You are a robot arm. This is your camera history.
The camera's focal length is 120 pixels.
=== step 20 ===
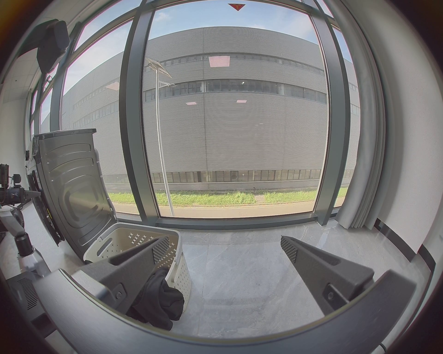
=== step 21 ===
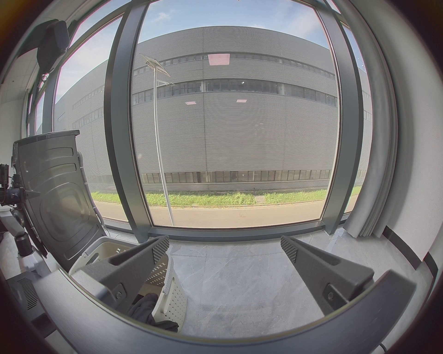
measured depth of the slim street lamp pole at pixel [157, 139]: 26.0 inches
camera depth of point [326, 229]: 29.0 inches
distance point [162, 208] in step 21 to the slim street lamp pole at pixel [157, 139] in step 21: 19.3 inches
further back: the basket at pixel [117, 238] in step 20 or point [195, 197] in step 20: Point [195, 197] in step 20
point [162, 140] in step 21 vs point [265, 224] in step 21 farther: Point [265, 224] in step 21
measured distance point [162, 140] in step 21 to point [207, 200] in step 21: 18.7 inches
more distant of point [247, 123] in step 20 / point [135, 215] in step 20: Point [135, 215] in step 20
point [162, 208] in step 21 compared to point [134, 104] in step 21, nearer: Point [134, 104] in step 21
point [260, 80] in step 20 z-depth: 24.5 inches
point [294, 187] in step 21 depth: 30.1 inches
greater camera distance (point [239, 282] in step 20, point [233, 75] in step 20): Point [233, 75] in step 20
